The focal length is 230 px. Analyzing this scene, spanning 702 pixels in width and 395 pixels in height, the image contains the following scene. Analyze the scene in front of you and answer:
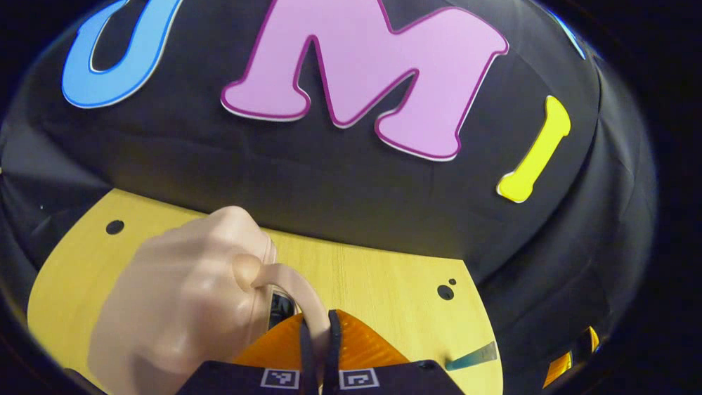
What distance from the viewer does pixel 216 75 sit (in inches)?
8.55

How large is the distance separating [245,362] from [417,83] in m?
0.34

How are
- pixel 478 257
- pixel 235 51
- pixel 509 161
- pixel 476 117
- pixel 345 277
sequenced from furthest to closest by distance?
pixel 478 257 → pixel 345 277 → pixel 509 161 → pixel 476 117 → pixel 235 51

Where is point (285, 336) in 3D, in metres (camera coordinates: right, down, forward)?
(-0.031, 0.080, 0.092)

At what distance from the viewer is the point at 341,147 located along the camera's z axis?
1.057 feet

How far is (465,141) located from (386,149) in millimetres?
134

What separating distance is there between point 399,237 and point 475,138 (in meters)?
0.31

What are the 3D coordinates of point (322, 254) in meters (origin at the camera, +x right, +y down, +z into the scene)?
(-0.064, 0.149, 0.513)

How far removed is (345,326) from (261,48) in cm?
32.0

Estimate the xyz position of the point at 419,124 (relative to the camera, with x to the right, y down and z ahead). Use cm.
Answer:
(9.8, -11.7, 29.6)

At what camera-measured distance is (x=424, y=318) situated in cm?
43.2

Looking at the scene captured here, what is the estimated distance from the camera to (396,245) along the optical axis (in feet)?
1.82

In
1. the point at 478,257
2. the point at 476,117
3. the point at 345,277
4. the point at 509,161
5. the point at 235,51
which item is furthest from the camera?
the point at 478,257

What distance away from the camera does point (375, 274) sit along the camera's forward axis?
0.51m

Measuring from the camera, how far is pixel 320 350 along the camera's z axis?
9.0 centimetres

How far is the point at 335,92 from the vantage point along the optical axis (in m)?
0.26

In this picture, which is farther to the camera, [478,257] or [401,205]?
[478,257]

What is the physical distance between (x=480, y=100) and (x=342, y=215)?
34.8 centimetres

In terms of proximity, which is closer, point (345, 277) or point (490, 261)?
point (345, 277)

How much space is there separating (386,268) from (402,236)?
0.10m

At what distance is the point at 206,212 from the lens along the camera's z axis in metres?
0.46

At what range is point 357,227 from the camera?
48.9 cm

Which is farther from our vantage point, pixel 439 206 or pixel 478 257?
pixel 478 257
